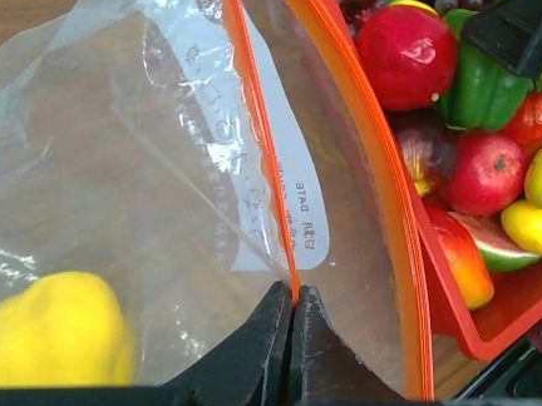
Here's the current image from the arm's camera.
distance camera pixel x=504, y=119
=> about 14.2 in
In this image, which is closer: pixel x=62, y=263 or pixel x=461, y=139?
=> pixel x=62, y=263
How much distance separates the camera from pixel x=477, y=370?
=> about 17.1 in
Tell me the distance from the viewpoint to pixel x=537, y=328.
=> about 17.1 in
